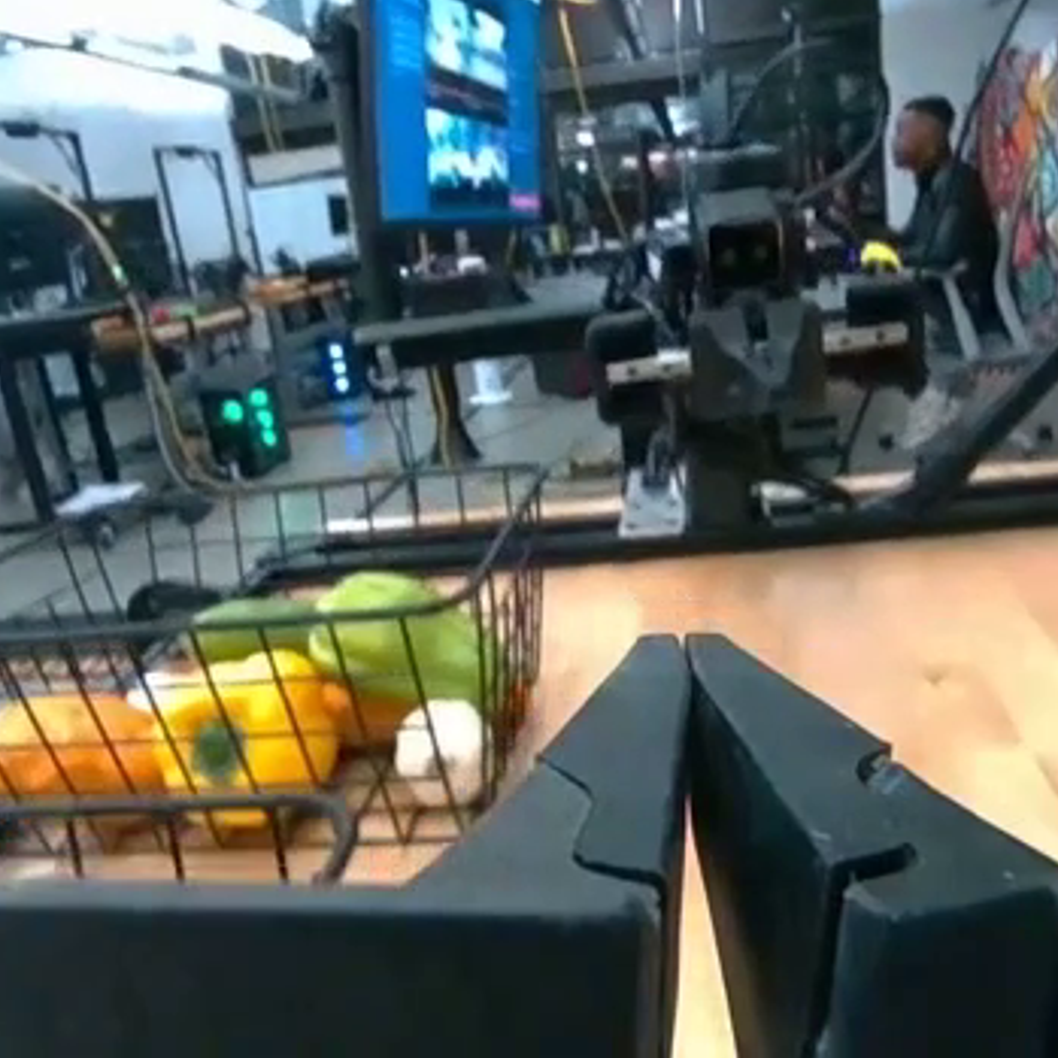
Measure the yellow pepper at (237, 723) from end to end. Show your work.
Physical size ≈ 7.7 cm
Edge pixels: (155, 728), (331, 718)
Size in pixels = √((331 - 155)² + (728 - 718)²) = 176 px
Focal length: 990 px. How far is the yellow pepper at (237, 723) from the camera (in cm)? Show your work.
Distance from the camera = focal length × physical size / size in pixels = 990 × 7.7 / 176 = 43.3 cm
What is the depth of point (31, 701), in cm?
45.9
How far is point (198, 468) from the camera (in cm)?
505.8
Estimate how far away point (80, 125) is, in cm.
538.6
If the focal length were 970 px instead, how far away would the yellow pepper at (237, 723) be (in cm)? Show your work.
Distance from the camera = focal length × physical size / size in pixels = 970 × 7.7 / 176 = 42.4 cm
